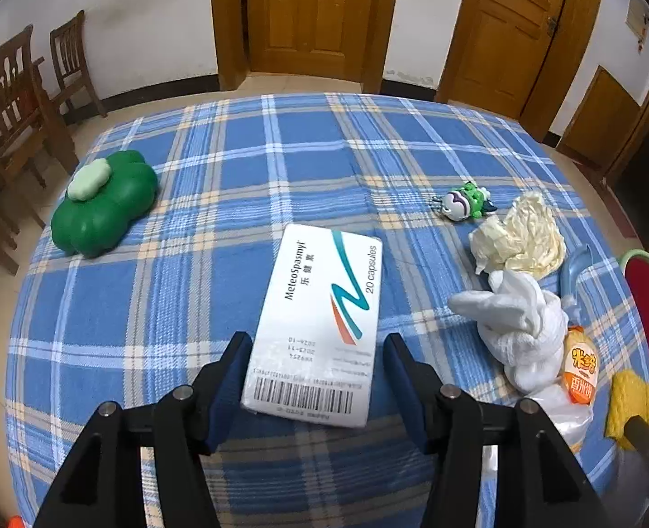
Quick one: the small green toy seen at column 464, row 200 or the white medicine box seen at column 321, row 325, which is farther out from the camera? The small green toy.
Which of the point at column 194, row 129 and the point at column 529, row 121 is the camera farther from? The point at column 529, row 121.
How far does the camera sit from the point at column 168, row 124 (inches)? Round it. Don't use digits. Nine inches.
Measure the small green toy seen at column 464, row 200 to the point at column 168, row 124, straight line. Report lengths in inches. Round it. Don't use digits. Eleven inches.
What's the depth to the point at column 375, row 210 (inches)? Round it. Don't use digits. Seven inches.
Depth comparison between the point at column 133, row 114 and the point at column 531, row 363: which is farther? The point at column 133, row 114.
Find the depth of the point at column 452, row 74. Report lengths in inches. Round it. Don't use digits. Fifty inches.
